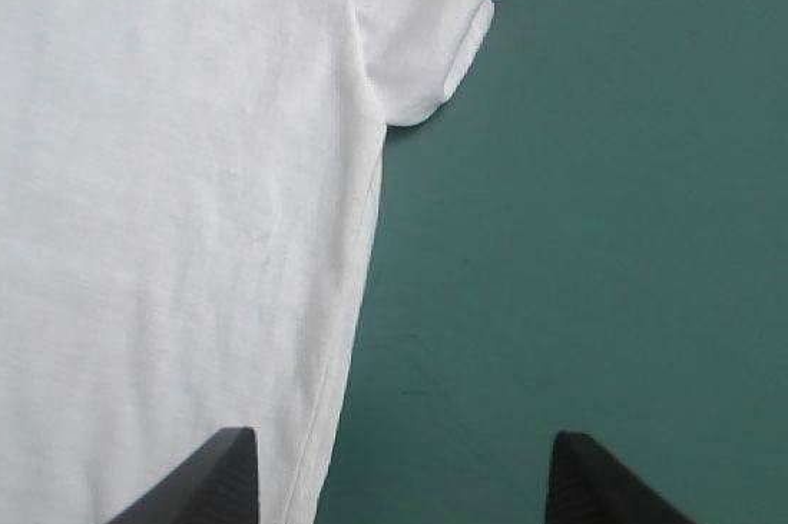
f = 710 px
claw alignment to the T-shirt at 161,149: left 88 millimetres / up 31 millimetres
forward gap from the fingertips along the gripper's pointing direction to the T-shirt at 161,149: 158 millimetres
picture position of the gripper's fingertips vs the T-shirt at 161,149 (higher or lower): lower
